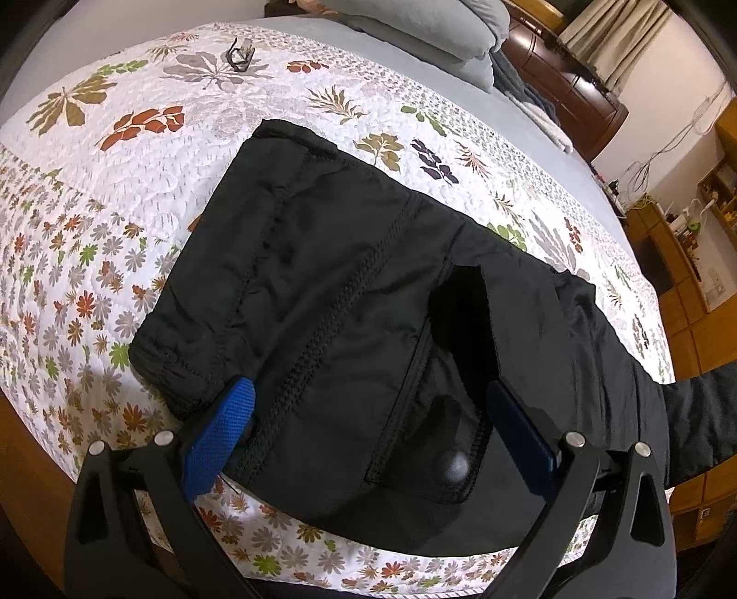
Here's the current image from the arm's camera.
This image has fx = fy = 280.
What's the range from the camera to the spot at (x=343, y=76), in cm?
36.6 centimetres
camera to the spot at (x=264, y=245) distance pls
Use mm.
119 millimetres
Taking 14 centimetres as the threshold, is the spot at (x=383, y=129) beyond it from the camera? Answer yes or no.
yes
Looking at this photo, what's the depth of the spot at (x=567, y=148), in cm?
96.5 centimetres
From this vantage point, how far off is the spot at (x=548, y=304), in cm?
18.9 centimetres
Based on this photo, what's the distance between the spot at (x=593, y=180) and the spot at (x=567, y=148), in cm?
29.7 centimetres
